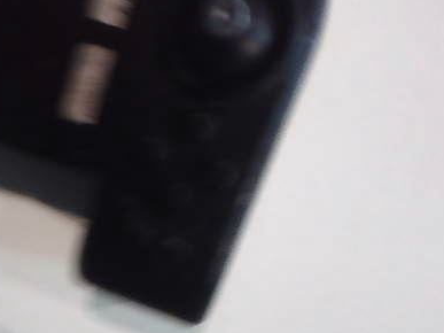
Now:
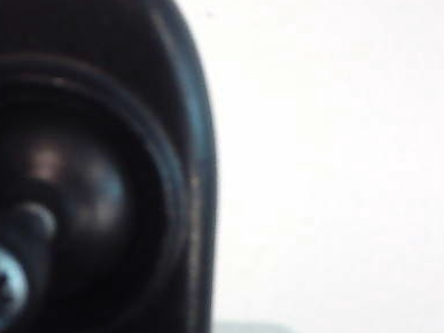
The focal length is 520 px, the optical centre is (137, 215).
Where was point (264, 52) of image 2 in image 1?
[432, 6]
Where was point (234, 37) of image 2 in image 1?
out of view
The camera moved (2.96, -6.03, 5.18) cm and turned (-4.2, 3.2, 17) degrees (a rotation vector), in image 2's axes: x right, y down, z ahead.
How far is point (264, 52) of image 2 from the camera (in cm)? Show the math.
In image 1: (432, 6)
Lens distortion: small
Corrected for the turn = (432, 6) rotated by (4.2, -3.2, -17) degrees = (326, -108)
Disparity in y = -108 - 52 = -160 px
Pixels from centre = -108 - 215 = -323 px
Depth = (focal length * move down - pixels from centre * move ahead) / disparity = (520 * (-6.03) - (-323) * 5.18) / (-160) = (-3135.6 - (-1673.14)) / (-160) = -1462.46 / (-160) = 9.1 cm
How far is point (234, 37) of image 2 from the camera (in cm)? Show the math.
In image 1: out of view, so can't triangulate
Depth ≈ 9.3 cm
